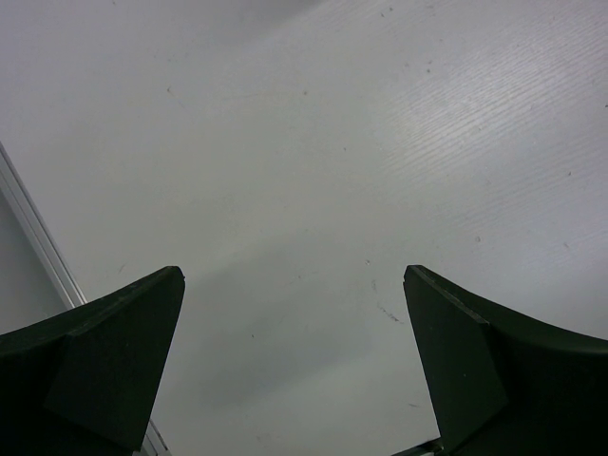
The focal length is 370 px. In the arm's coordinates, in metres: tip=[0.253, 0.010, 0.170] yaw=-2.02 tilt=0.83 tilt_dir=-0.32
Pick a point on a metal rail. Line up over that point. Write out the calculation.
Metal rail: pixel (28, 228)
Going straight down, the gripper lands at: (329, 238)
Offset right in the picture: about -0.300 m
Offset up in the picture: about 0.007 m
Picture right, in the arm's axes = (cos(yaw), sin(yaw)) = (cos(-2.02), sin(-2.02)) = (-0.434, -0.901)
Picture up, in the arm's axes = (-sin(yaw), cos(yaw)) = (0.901, -0.434)
Move = offset right * picture right + offset up * picture up = -0.300 * (-0.434, -0.901) + 0.007 * (0.901, -0.434) = (0.137, 0.267) m
Target = tip + move = (0.253, 0.010) + (0.137, 0.267) = (0.390, 0.277) m
Length of the move = sqrt(0.137^2 + 0.267^2) = 0.300 m
Lined up before moving (within 0.02 m)? 0.300 >= 0.02, so no
